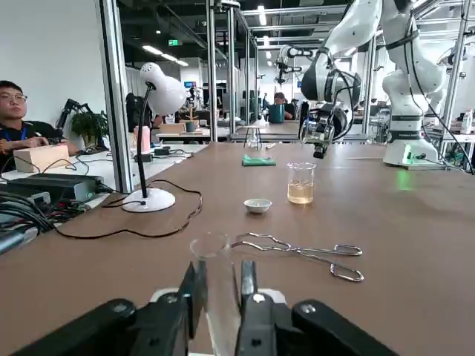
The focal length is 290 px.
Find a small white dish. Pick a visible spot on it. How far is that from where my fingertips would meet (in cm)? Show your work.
Where the fingertips would meet: pixel (223, 275), depth ≈ 15.6 cm
Small white dish: pixel (254, 205), depth ≈ 69.4 cm
Ahead = object depth - fingertip depth = 69.4 - 15.6 = 53.8 cm
Right of the fingertips ≈ 4.7 cm
Down from the fingertips ≈ 0.6 cm
Straight-line distance = sqrt(ahead^2 + right^2 + down^2) = sqrt(53.8^2 + 4.7^2 + 0.6^2) = 54.0 cm
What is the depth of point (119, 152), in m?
0.838
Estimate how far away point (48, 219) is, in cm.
68.4
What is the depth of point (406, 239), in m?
0.551
